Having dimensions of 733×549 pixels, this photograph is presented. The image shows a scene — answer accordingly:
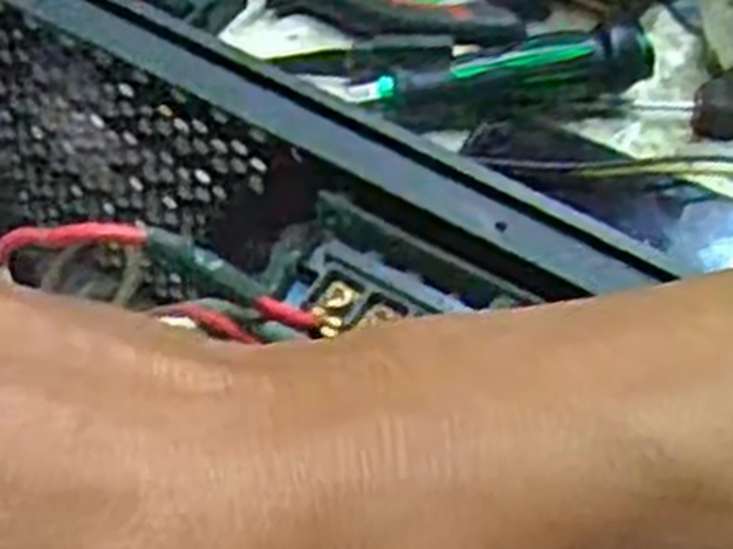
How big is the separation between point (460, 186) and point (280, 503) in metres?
0.119

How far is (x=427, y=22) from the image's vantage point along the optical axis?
18.85 inches

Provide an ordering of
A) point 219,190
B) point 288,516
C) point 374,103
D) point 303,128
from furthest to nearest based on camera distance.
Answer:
point 374,103 > point 219,190 > point 303,128 > point 288,516

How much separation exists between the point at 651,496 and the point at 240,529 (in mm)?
62

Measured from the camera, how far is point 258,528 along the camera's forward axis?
190 mm

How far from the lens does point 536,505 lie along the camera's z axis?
19.8 centimetres

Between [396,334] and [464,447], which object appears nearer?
[464,447]

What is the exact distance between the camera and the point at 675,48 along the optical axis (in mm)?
500

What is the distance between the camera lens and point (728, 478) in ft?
0.664

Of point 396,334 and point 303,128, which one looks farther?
point 303,128

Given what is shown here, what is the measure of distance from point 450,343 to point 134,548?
6.8 centimetres

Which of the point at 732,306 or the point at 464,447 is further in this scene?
the point at 732,306

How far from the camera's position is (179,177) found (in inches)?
13.92

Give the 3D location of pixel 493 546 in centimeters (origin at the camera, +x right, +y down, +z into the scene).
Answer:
(1.9, 4.0, 19.7)

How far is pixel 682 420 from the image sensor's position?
8.03 inches

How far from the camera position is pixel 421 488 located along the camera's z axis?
0.652 feet

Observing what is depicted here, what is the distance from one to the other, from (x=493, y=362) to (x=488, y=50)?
0.869 ft

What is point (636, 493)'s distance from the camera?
20.0 cm

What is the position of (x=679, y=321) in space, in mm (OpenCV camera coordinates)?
(53, 8, 225)

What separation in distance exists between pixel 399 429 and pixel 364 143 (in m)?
0.109

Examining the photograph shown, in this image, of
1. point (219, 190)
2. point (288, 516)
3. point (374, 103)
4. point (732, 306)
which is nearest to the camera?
point (288, 516)

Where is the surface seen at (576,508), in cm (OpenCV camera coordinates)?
(3.1, 3.5, 19.8)

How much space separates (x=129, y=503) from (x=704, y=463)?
0.086 m
